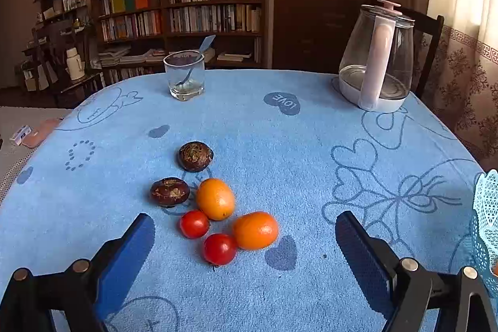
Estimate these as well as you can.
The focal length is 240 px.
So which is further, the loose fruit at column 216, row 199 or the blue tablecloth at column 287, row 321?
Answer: the loose fruit
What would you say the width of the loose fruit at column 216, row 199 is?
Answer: 4.4 centimetres
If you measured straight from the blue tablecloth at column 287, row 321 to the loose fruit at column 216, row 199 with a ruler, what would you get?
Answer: 12.8 centimetres
